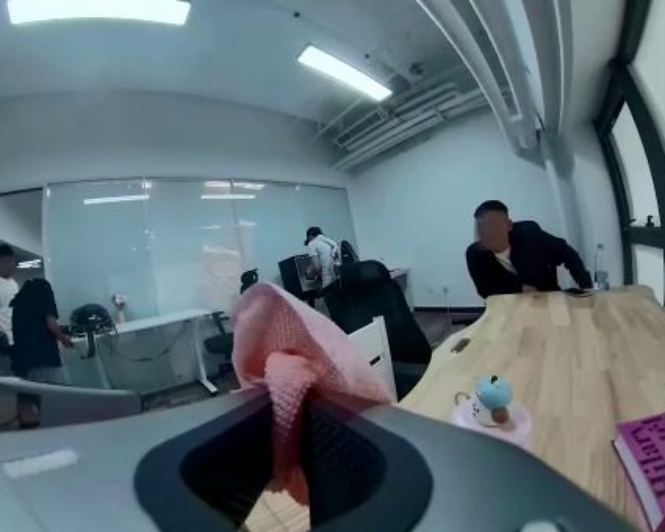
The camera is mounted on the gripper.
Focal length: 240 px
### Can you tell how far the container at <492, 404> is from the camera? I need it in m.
0.14

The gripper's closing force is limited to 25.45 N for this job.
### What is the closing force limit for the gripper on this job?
The closing force limit is 25.45 N.

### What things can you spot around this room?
I can see several people, wooden and white desks, office chairs, a pink cloth, a small figurine, a bottle, a purple book and ceiling lights.

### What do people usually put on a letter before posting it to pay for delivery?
A postage stamp

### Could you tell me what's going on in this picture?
A gripper holds a pink cloth in an office where one person leans on a wooden table and others stand near desks in the background.

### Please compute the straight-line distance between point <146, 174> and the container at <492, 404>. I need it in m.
3.10

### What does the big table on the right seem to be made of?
It seems to be made of light-coloured wood.

